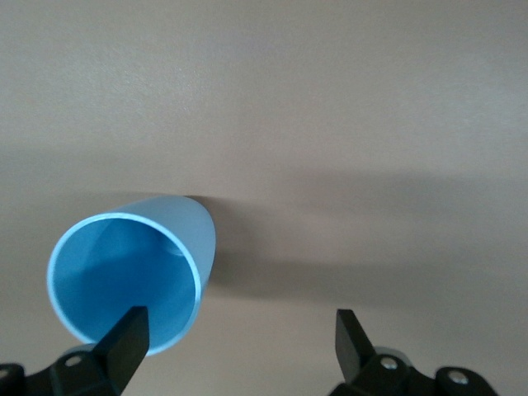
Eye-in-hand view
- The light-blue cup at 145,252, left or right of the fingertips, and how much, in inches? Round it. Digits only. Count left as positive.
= 3
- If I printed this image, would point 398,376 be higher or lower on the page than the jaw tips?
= lower
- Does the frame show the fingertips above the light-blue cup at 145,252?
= no
